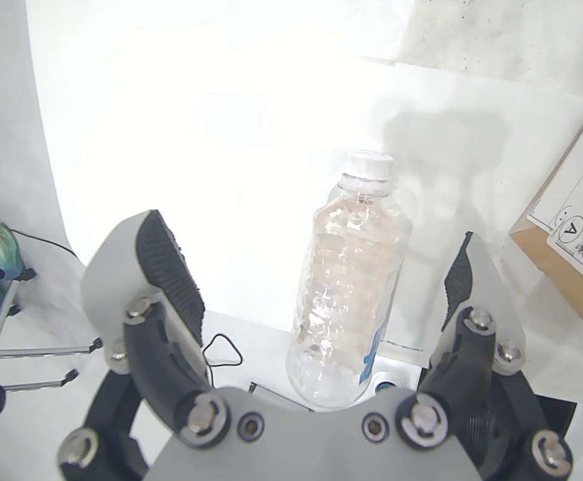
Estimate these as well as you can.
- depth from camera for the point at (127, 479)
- 2.7 inches
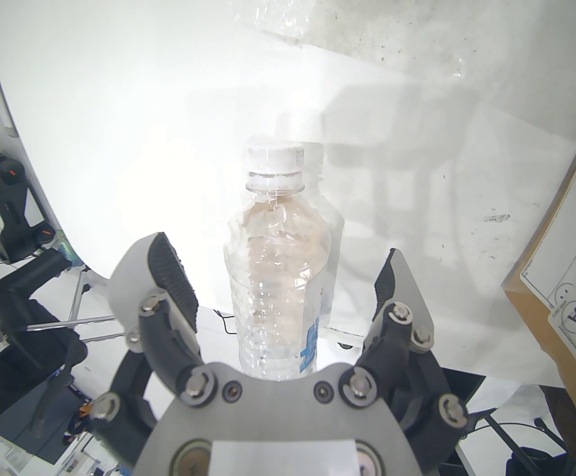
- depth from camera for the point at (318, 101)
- 4.6 inches
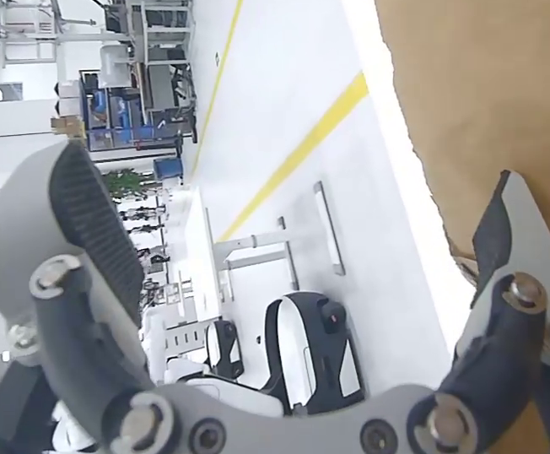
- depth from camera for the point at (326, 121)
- 74.9 inches
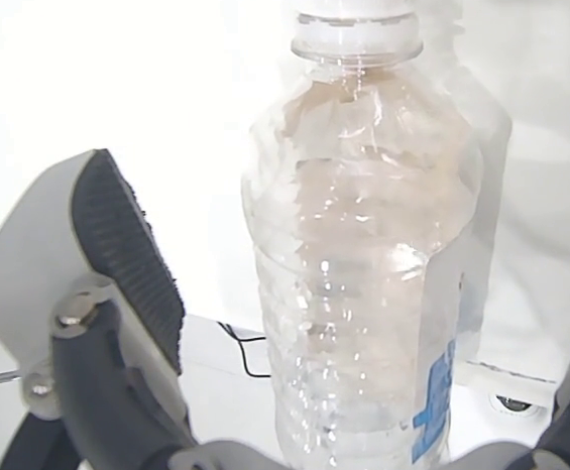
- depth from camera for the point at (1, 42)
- 8.3 inches
